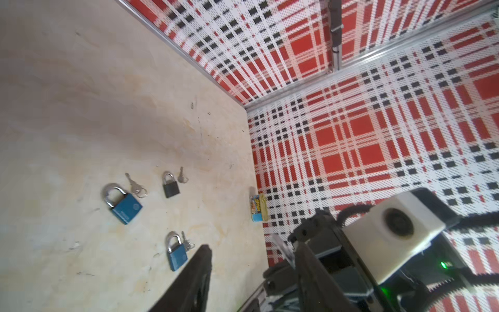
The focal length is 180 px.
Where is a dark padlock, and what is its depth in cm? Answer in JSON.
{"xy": [170, 185], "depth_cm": 38.7}
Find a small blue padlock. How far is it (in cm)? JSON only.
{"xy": [127, 208], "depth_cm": 29.8}
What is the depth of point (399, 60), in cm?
68.3
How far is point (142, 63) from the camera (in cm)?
41.0
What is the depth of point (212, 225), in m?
0.49
